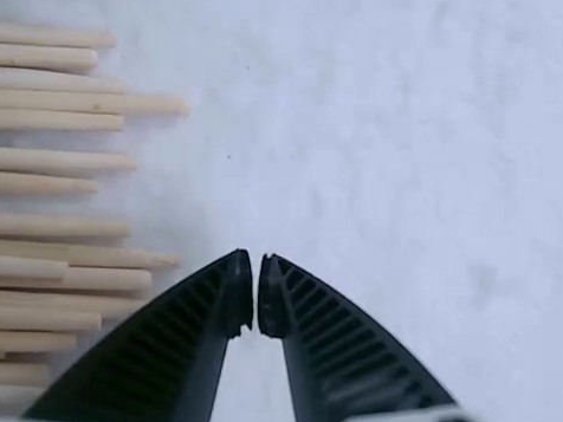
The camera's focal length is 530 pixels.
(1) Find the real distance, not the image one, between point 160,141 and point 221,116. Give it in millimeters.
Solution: 19 millimeters.
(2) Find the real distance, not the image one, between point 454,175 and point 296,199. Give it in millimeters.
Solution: 55 millimeters.
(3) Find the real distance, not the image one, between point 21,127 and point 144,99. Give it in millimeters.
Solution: 33 millimeters.
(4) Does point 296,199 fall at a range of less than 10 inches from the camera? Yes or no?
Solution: Yes.
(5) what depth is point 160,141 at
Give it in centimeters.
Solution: 15.3 centimeters.
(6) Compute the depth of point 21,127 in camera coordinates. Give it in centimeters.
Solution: 14.3 centimeters.
